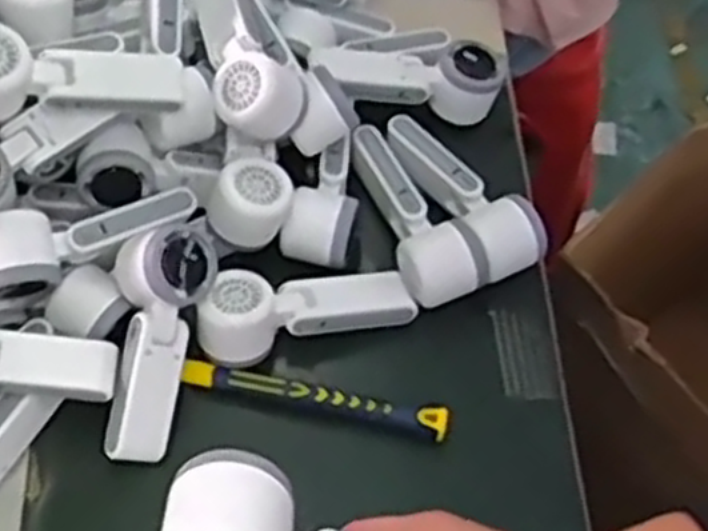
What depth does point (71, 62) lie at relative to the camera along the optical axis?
0.710 meters

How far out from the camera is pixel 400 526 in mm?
476

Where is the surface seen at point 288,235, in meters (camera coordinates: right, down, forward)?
(-0.052, -0.024, 0.793)

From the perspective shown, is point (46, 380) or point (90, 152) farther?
point (90, 152)

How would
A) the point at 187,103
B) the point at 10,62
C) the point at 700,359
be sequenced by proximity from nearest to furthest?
the point at 10,62
the point at 187,103
the point at 700,359

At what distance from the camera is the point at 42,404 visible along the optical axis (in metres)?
0.706

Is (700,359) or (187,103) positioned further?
(700,359)

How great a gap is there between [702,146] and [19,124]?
80.3cm

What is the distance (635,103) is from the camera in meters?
1.872

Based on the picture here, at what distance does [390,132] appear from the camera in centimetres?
84.1

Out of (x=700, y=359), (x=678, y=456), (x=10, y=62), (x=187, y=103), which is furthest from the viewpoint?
(x=700, y=359)

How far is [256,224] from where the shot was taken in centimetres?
74.7

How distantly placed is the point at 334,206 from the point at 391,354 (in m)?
0.126

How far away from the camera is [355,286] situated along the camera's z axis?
0.783 meters

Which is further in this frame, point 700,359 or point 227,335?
point 700,359

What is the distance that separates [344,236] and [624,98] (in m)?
1.221

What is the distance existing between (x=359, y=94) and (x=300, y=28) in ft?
0.276

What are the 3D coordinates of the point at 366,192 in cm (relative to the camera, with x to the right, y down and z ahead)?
(1.0, -6.1, 83.6)

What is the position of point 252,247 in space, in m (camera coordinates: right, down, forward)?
(-0.078, -0.014, 0.765)

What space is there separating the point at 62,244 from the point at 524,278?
362 mm

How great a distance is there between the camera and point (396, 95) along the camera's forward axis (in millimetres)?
858

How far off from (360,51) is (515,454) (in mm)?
364

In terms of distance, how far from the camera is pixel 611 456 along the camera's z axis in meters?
1.033
